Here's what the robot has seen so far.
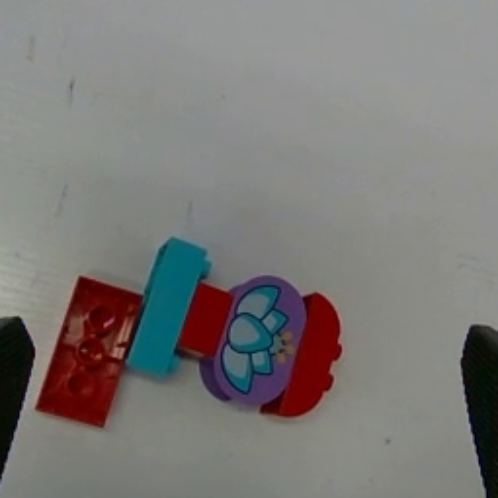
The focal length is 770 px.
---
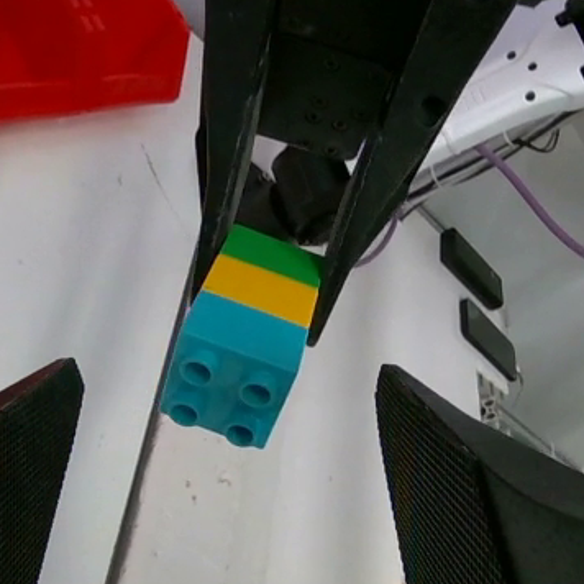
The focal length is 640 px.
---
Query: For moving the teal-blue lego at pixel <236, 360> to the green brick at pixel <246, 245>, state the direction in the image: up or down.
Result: Up.
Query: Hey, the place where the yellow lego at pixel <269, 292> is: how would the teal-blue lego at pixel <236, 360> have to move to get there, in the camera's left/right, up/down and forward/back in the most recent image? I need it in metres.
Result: Right by 0.009m; up by 0.017m; forward by 0.021m.
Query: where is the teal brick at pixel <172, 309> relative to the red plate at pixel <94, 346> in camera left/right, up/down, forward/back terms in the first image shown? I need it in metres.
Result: Right by 0.036m; up by 0.017m; back by 0.000m.
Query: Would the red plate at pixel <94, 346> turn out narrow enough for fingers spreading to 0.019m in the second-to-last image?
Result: No.
